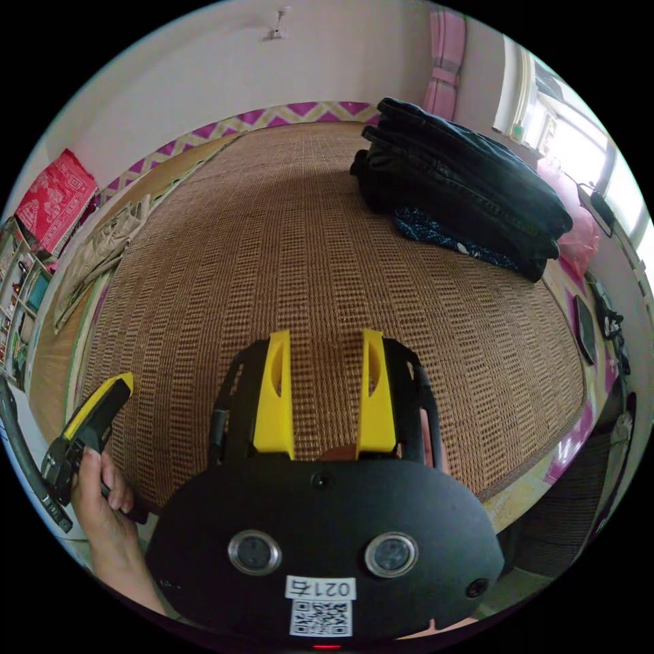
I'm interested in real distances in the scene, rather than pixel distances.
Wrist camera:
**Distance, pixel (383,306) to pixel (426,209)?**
20.3 cm

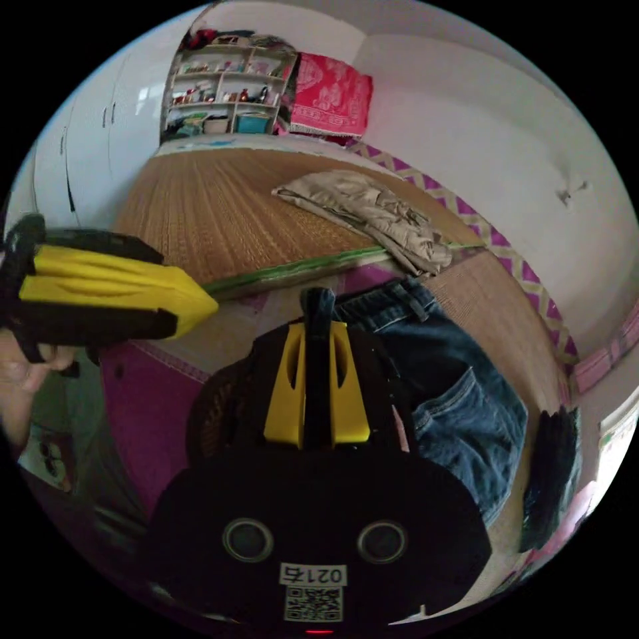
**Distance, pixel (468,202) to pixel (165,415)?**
235.4 cm

